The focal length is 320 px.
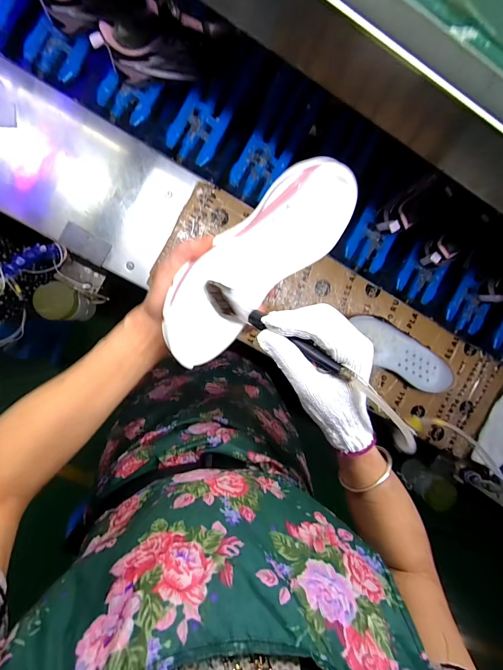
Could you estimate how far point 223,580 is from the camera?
192mm

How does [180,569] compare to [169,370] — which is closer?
[180,569]

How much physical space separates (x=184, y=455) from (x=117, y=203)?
472mm

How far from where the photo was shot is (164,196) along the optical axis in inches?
23.68

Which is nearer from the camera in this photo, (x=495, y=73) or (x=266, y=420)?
(x=495, y=73)

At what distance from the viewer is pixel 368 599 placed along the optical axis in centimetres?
21.6

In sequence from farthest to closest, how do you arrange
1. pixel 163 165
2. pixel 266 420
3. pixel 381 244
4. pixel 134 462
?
pixel 381 244
pixel 163 165
pixel 266 420
pixel 134 462

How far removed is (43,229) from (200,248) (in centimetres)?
45.1

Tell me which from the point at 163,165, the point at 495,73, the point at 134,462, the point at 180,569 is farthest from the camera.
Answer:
the point at 163,165

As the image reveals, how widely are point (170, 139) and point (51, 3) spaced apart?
0.793ft

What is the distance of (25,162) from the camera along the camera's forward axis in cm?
57.3

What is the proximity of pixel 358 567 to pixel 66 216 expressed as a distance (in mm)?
664

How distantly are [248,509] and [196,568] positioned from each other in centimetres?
6.6

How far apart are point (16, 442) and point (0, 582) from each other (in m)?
0.112

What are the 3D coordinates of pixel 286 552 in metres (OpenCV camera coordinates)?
(0.025, 0.154, 0.229)

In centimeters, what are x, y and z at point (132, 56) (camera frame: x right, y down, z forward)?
(-19.6, -45.9, 53.0)

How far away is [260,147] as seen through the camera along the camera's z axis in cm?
63.9

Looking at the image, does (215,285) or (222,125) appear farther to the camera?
(222,125)

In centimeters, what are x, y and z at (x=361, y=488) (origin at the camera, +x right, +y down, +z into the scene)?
(11.1, 15.5, 32.6)

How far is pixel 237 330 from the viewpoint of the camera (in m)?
0.350

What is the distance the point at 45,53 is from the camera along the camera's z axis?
0.562 meters

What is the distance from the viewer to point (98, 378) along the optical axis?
1.068 ft

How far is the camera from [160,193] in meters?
0.601
